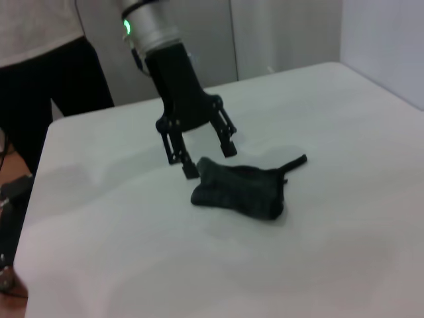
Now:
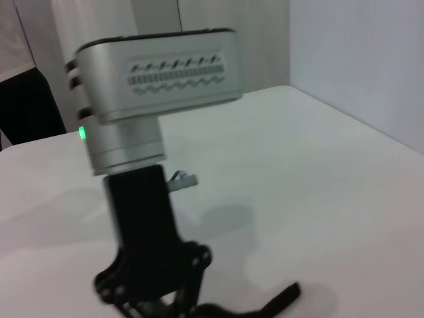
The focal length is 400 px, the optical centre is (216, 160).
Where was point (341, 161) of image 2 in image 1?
[389, 149]
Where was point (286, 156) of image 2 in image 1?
[330, 141]
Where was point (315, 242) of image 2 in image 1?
[355, 234]
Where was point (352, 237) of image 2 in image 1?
[395, 231]
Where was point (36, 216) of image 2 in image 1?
[84, 191]
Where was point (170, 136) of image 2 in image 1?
hidden
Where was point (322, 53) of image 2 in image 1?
[376, 31]
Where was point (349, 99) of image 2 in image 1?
[402, 81]
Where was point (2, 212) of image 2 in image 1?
[53, 185]
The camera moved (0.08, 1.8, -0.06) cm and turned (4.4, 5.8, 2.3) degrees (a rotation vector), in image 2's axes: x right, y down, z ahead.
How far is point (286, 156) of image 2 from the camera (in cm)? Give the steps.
Same point in image 1: (330, 141)
Lens distortion: small
Without the rotation = (330, 141) rotated by (-4.4, -5.8, -2.3) degrees = (287, 168)
Parallax in y = 168 - 156 = 12 px
Pixels from centre = 168 - 160 = 8 px
Depth = (focal length × move down - pixels from centre × move ahead) / parallax = (400 × 1.8 - 8 × (-0.06)) / 12 = (720 - (-0.48)) / 12 = 720.48 / 12 = 60.0 cm
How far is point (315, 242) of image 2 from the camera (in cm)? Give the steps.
Same point in image 1: (355, 234)
Lens distortion: small
Without the rotation = (355, 234) rotated by (-4.4, -5.8, -2.3) degrees = (316, 259)
Parallax in y = 259 - 242 = 17 px
Pixels from centre = 259 - 160 = 99 px
Depth = (focal length × move down - pixels from centre × move ahead) / parallax = (400 × 1.8 - 99 × (-0.06)) / 17 = (720 - (-5.94)) / 17 = 725.94 / 17 = 42.7 cm
